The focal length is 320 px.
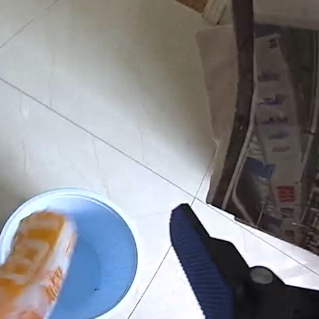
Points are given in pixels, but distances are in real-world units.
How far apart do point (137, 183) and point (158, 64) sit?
0.451 meters

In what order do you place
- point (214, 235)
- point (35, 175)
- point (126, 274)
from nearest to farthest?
point (126, 274) → point (35, 175) → point (214, 235)

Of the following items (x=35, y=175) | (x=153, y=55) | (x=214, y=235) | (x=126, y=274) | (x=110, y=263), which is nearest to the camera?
(x=126, y=274)

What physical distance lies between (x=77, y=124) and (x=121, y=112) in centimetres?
14.0

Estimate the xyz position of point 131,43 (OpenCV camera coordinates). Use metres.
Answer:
(-0.087, -0.408, 1.084)

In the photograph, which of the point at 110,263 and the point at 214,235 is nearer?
the point at 110,263

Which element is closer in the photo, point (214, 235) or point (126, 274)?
point (126, 274)

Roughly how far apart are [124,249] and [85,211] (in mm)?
104

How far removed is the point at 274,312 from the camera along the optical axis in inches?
2.82

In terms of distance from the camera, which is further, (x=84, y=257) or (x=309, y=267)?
(x=309, y=267)

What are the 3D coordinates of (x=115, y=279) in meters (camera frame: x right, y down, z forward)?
(-0.075, 0.237, 0.596)

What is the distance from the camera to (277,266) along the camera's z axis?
0.901m

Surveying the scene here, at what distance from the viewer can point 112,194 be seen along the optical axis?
82.7 cm

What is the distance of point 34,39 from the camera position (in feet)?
3.165

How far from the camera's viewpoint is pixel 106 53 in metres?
1.029

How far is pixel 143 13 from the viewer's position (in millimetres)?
1188

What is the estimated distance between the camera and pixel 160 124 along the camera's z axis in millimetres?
969

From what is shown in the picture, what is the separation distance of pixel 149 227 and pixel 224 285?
75.2 cm

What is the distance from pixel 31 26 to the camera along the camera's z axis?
98.6 centimetres

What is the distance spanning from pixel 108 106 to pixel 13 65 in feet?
1.088

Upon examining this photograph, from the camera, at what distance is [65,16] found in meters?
1.055

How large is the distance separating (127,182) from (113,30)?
1.906 feet

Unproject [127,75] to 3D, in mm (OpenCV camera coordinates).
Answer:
(-100, -273, 1013)
